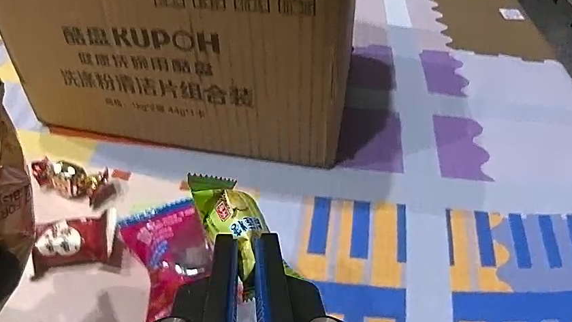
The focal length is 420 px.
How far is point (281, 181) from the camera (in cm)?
25.4
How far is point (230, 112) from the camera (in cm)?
24.2
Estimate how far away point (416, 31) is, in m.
0.378
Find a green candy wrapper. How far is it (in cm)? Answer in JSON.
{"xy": [225, 209], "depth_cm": 13.0}
